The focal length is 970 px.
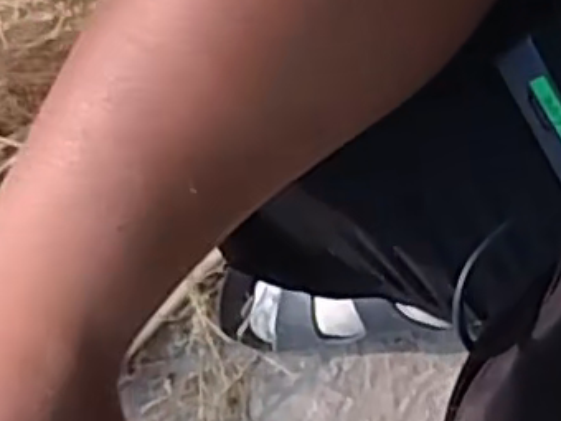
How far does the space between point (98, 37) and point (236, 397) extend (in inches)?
20.21

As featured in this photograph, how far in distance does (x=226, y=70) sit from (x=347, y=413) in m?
0.519

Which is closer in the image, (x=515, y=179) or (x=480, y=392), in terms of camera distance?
(x=480, y=392)

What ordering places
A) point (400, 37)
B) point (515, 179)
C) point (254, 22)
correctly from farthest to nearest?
1. point (515, 179)
2. point (400, 37)
3. point (254, 22)

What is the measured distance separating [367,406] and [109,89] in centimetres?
51.6

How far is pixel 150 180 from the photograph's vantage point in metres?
0.294

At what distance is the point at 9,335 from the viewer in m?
0.314

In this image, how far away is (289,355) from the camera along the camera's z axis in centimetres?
78.2

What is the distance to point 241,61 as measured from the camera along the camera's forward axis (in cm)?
28.8

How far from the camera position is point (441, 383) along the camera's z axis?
756mm

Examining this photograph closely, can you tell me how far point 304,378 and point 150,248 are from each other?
488 mm

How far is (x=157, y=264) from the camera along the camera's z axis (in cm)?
31.2

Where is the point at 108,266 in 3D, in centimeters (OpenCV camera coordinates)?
(-5.1, 1.7, 30.4)

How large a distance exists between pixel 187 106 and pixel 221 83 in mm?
12

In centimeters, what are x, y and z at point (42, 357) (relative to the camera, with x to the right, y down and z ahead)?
(-7.2, 4.5, 31.1)

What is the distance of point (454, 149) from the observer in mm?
370

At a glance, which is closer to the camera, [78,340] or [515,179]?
[78,340]

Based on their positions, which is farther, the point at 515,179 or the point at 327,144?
the point at 515,179

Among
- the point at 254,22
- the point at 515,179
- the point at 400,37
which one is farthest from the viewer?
the point at 515,179

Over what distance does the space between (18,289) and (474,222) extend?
0.173 m

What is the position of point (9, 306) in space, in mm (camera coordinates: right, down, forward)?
(-83, 30, 315)

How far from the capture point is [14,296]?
314 millimetres

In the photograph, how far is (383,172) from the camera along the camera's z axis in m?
0.377
